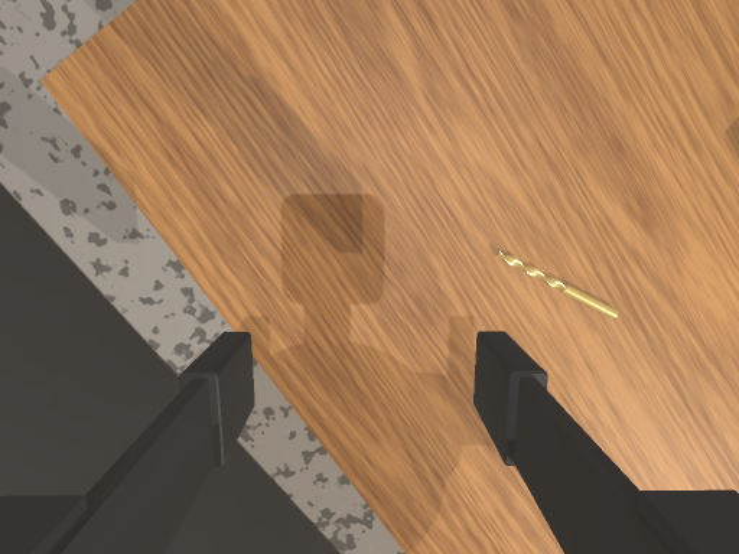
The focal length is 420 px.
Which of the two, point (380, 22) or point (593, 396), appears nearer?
point (380, 22)

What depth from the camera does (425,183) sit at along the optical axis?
17.2 cm

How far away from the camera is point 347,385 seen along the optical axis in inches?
7.43

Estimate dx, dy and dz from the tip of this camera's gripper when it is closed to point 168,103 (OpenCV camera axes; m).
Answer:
(-0.078, -0.100, 0.030)

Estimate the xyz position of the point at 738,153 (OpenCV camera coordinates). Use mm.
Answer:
(146, -49, 168)

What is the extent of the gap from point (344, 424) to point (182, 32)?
0.175 m

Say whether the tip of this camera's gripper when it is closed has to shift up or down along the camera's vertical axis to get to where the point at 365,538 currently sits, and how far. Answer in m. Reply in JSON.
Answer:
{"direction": "down", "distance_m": 0.095}

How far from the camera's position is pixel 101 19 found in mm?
164

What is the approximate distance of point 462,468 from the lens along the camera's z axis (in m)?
0.195

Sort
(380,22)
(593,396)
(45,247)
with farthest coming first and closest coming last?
(45,247), (593,396), (380,22)

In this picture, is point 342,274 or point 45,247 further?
point 45,247

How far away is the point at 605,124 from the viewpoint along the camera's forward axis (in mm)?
167

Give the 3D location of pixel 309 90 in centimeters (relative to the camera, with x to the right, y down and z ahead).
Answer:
(-2.4, -7.4, 16.7)

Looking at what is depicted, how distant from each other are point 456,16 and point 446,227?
0.261 feet

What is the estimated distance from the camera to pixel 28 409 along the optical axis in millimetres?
395

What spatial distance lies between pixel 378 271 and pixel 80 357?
0.459 m

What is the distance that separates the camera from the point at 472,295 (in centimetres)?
18.0

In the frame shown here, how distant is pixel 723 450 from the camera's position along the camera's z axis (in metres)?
0.191

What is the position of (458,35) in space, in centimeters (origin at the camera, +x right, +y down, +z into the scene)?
(3.4, -9.2, 16.2)

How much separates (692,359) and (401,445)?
0.131 m

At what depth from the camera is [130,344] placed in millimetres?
562

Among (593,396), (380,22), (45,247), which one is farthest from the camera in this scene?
(45,247)

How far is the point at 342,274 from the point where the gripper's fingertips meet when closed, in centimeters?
5.2

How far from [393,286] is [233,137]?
8.9 centimetres

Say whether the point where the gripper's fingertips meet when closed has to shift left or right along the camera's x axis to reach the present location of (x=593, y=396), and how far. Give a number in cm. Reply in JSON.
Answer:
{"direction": "right", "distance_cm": 10.1}

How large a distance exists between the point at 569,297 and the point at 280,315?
12.3 centimetres
